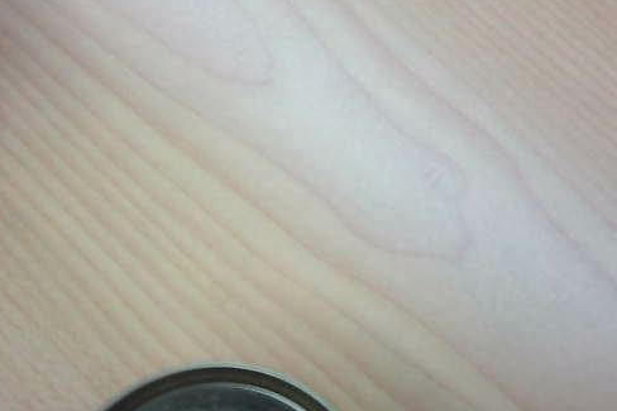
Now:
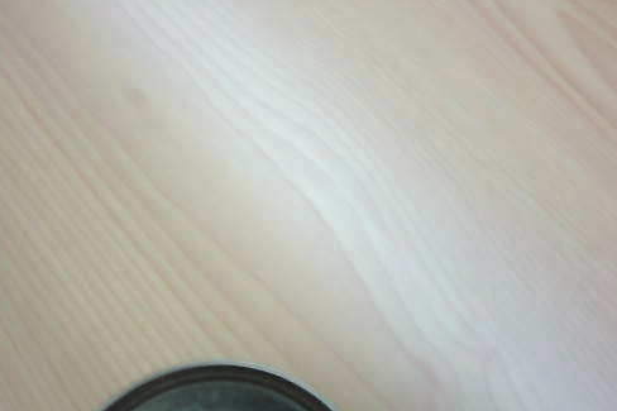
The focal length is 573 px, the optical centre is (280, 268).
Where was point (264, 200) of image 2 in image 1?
out of view
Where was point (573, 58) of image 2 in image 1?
out of view
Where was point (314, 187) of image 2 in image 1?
out of view
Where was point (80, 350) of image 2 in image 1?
out of view
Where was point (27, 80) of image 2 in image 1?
out of view
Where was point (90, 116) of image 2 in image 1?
out of view
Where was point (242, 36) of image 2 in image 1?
out of view
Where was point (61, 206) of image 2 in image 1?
out of view
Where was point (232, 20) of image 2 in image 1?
out of view
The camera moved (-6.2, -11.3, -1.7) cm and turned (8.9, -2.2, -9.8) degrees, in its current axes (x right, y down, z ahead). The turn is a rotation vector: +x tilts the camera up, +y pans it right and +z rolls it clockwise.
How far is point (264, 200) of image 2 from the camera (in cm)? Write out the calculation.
Match in image 1: out of view, so can't triangulate
Estimated depth ~ 22.5 cm
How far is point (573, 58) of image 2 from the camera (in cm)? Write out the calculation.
Match in image 1: out of view, so can't triangulate
Estimated depth ~ 26.5 cm
